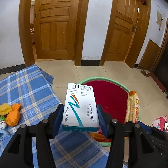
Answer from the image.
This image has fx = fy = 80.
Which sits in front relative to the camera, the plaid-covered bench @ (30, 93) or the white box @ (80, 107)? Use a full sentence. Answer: From the camera's viewpoint, the closer of the plaid-covered bench @ (30, 93) and the white box @ (80, 107) is the white box.
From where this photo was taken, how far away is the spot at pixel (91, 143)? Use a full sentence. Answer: The scene depth at the spot at pixel (91, 143) is 13.1 centimetres.
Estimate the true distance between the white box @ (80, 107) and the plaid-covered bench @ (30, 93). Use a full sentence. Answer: Going straight from the white box @ (80, 107) to the plaid-covered bench @ (30, 93) covers 18.1 centimetres.
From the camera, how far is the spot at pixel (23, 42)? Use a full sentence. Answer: The spot at pixel (23, 42) sits 80.9 centimetres from the camera.
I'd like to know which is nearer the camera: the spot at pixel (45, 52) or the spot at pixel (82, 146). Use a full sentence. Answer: Of the two, the spot at pixel (45, 52) and the spot at pixel (82, 146), the one nearest the camera is the spot at pixel (82, 146).
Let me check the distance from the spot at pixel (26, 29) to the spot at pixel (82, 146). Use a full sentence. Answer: The spot at pixel (82, 146) lies at a distance from the spot at pixel (26, 29) of about 142.9 centimetres.
